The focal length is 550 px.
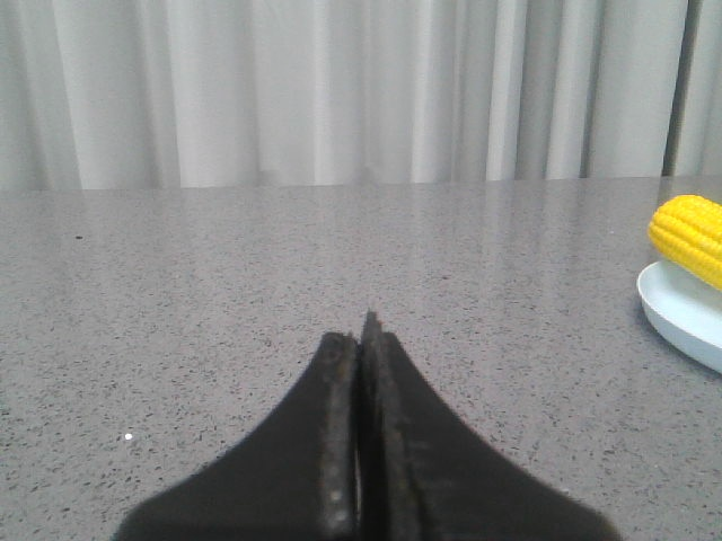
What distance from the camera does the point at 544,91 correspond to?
0.745m

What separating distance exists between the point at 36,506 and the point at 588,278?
375mm

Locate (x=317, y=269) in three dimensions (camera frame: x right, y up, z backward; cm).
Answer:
(-3.6, -2.0, -45.4)

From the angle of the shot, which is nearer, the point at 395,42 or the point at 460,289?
the point at 460,289

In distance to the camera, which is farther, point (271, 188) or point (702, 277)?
point (271, 188)

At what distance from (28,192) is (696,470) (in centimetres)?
79.5

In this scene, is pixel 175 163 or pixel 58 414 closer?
pixel 58 414

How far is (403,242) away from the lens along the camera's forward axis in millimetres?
519

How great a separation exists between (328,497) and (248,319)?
12.57 inches

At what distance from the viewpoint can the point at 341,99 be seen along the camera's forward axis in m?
0.716

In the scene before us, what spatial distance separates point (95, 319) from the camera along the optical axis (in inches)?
14.84

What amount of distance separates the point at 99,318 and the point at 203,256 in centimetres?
12.6

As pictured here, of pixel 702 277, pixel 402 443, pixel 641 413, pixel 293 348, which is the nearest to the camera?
pixel 402 443

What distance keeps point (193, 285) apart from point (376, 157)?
0.397 metres

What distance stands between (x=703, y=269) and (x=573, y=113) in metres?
0.431

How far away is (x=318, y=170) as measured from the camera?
74.3cm

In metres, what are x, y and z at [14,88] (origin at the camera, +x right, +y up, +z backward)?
(-0.442, 0.200, -0.709)

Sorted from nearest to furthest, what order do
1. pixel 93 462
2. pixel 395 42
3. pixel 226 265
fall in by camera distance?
1. pixel 93 462
2. pixel 226 265
3. pixel 395 42

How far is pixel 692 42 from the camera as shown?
726mm

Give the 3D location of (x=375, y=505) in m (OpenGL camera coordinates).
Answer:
(0.002, -0.038, -0.081)

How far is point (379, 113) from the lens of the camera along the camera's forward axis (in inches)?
29.22

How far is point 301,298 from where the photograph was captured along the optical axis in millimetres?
402

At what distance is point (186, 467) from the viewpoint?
0.786ft
